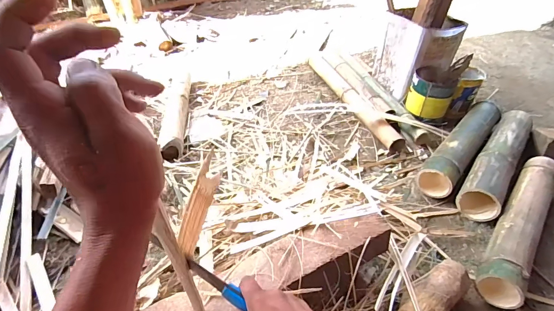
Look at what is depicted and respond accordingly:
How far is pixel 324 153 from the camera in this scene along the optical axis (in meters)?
1.342

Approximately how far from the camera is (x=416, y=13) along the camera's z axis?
1512mm

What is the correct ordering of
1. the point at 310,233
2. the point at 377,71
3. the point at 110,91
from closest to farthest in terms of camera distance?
1. the point at 110,91
2. the point at 310,233
3. the point at 377,71

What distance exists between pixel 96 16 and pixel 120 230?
277.6 cm

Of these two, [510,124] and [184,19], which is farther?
[184,19]

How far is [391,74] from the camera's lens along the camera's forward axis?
1.654 meters

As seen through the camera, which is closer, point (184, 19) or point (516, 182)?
point (516, 182)

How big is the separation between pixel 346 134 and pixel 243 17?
1.578 meters

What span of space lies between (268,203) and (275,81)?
0.929m

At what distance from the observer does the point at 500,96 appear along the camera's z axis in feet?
5.867

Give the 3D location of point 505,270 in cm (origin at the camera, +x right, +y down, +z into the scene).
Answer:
(55.1, 27.9, 81.9)

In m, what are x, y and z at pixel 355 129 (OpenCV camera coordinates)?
(0.342, -0.112, 1.474)

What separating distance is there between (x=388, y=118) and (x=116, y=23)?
189.1 centimetres

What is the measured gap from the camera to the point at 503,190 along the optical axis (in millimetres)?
1078

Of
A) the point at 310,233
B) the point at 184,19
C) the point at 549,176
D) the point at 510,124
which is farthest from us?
the point at 184,19

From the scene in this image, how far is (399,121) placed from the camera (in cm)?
141.1

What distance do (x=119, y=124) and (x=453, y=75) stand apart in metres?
1.462

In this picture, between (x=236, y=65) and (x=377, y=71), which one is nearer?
(x=377, y=71)

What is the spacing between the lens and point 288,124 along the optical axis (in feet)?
4.780

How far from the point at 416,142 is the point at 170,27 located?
1764 mm

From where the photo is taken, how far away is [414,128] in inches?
54.80

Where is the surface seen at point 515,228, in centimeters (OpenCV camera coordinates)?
(67.5, 20.6, 96.0)

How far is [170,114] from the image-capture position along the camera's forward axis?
1.403m
